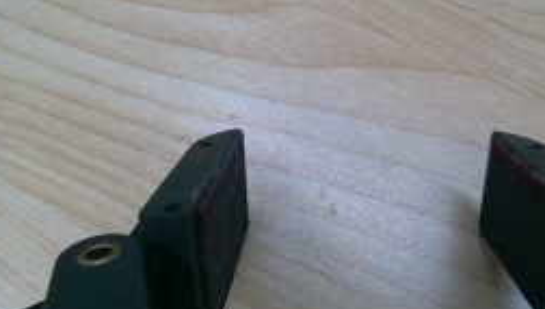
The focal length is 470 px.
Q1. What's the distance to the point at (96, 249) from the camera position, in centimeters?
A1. 6.5 centimeters

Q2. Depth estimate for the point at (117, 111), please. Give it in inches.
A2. 5.0 inches

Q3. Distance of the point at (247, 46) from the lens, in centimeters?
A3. 13.3 centimeters

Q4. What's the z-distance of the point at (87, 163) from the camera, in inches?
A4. 4.7 inches

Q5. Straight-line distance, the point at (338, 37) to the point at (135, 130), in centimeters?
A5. 6.1 centimeters

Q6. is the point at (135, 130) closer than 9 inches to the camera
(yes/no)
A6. yes

